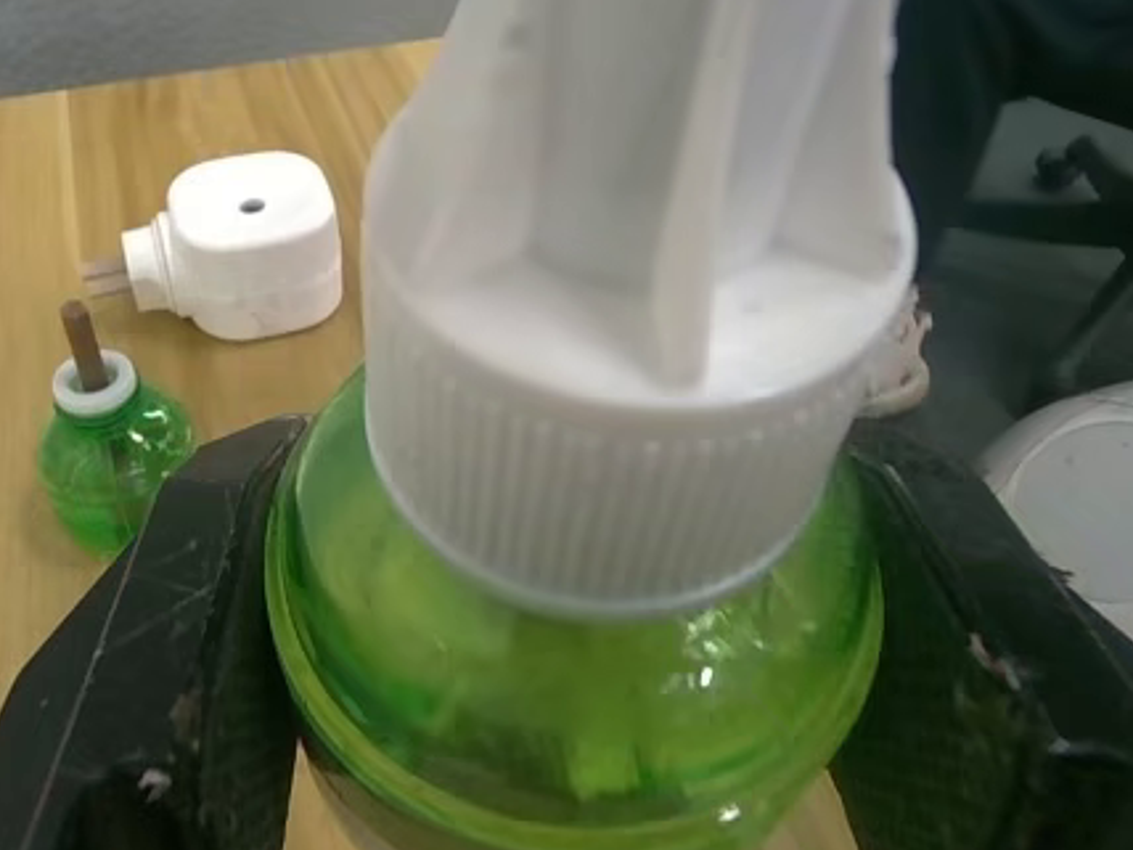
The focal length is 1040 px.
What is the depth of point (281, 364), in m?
0.35
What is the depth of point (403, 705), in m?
0.06
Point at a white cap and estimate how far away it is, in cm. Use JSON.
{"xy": [570, 221], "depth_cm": 5.5}
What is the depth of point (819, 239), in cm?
5.9
